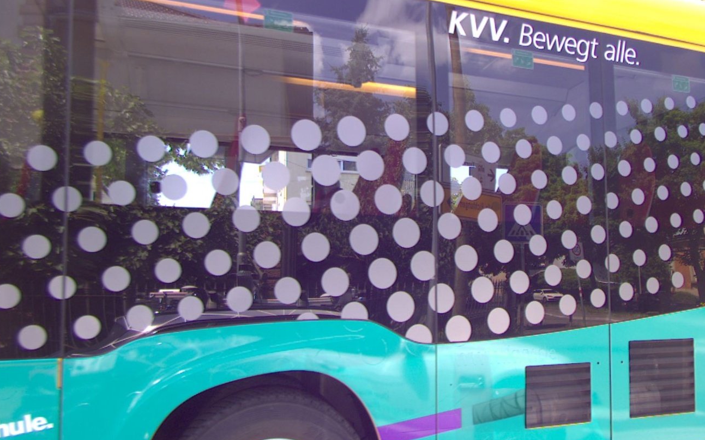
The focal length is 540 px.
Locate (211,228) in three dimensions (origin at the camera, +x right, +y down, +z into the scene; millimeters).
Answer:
(-572, 37, 2232)

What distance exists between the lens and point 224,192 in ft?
7.46

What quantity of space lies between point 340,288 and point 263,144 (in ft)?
2.27

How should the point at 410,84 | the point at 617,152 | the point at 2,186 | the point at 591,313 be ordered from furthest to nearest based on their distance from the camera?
the point at 617,152 → the point at 591,313 → the point at 410,84 → the point at 2,186

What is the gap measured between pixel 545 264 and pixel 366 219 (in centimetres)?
100

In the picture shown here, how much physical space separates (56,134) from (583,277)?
2.46 m

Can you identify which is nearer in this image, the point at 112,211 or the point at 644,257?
the point at 112,211

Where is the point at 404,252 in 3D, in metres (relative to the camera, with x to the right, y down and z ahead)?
(0.24, 0.15, 2.48)

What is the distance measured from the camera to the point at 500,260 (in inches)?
103

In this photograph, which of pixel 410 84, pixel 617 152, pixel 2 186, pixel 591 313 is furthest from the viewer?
pixel 617 152

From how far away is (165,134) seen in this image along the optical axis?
2259mm

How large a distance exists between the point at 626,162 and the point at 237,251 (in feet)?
8.04

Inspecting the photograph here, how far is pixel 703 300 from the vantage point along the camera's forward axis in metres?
2.98

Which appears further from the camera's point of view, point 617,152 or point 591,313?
point 617,152

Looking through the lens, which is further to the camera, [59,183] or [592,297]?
[592,297]

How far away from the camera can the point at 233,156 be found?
235 centimetres

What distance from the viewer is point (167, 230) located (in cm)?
218

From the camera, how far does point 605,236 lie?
2.82m

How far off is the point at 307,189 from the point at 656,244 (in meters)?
1.98

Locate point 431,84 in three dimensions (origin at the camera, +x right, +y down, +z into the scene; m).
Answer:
(0.41, -0.66, 2.79)

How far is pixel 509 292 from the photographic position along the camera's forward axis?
2649mm

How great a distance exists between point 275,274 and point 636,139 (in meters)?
2.34

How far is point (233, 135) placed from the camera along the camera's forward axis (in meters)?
2.41
